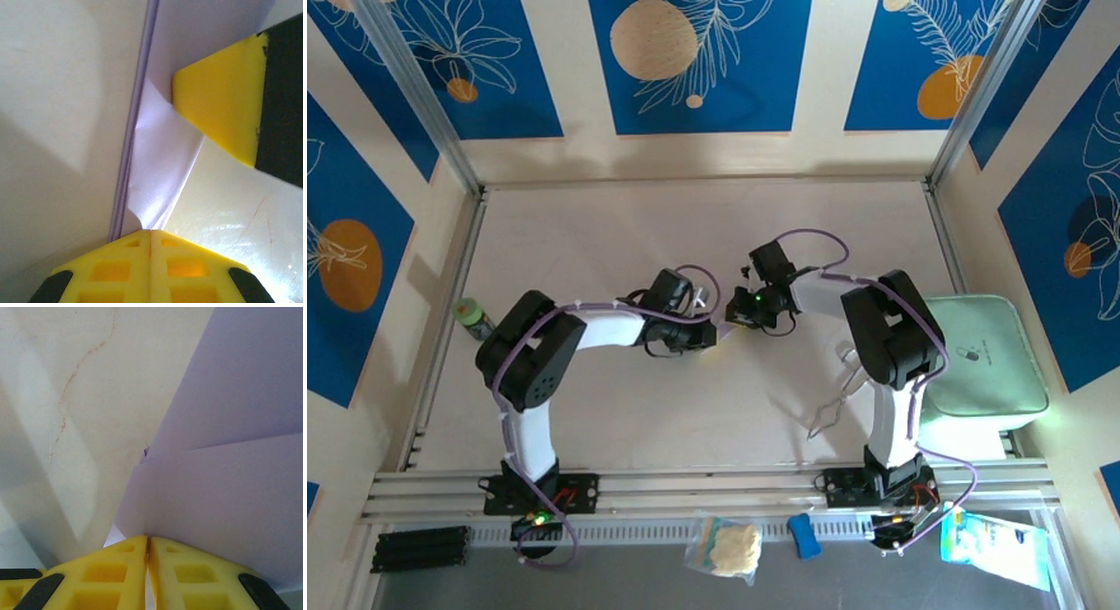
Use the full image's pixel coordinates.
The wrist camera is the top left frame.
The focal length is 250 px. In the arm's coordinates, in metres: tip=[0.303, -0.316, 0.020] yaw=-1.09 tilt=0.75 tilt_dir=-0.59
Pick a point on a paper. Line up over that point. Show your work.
Paper: pixel (158, 152)
Where the gripper would land: (145, 240)
Gap right in the picture ≈ 0.006 m
Gap up in the picture ≈ 0.034 m
Picture right, in the arm's axes = (cos(yaw), sin(yaw)) = (cos(-1.09), sin(-1.09)) = (0.462, -0.887)
Picture up, in the arm's axes = (-sin(yaw), cos(yaw)) = (0.887, 0.462)
Move = gap right × picture right + gap up × picture up = 0.006 × (0.462, -0.887) + 0.034 × (0.887, 0.462) = (0.033, 0.010) m
Goal = tip + move = (0.303, -0.316) + (0.033, 0.010) = (0.336, -0.306) m
Distance to move = √(0.033² + 0.010²) = 0.034 m
Lined up before moving (within 0.02 m)? 0.034 ≥ 0.02, so no
